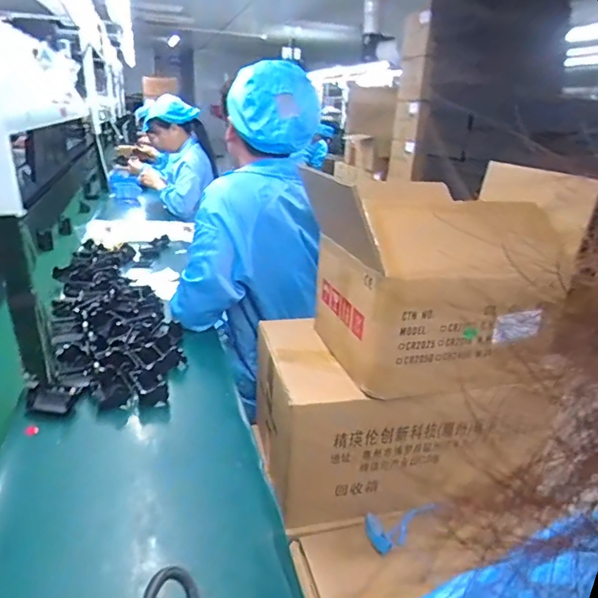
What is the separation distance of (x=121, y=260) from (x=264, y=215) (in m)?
0.673

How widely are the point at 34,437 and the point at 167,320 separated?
413 millimetres

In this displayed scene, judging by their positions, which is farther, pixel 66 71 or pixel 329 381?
pixel 66 71

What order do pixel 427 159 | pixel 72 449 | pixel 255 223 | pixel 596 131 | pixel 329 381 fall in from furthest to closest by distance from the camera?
pixel 427 159 → pixel 596 131 → pixel 255 223 → pixel 329 381 → pixel 72 449

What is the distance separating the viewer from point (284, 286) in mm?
1098

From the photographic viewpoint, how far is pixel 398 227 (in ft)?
2.561

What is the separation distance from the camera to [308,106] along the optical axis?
108.6 centimetres

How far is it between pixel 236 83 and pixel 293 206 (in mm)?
297

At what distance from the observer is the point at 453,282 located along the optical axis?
0.711 m

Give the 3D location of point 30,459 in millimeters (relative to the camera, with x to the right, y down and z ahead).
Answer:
(-385, 229, 671)

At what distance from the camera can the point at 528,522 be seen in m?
0.868

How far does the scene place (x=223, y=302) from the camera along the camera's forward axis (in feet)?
3.483

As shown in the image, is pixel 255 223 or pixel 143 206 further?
pixel 143 206

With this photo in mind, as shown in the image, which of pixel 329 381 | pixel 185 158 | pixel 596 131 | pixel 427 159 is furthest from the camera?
pixel 427 159

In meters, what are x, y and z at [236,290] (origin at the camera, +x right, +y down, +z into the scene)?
(-0.140, -0.019, 1.055)

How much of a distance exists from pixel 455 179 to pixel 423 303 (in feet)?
6.999

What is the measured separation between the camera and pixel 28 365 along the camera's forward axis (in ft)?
2.578

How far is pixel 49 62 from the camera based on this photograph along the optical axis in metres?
2.064

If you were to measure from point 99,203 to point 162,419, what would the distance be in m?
1.998

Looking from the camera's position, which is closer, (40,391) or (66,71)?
(40,391)

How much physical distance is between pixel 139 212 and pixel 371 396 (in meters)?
1.871

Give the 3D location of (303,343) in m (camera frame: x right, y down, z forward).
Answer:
(0.008, 0.088, 0.931)

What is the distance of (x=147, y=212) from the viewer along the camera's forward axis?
224.3 centimetres
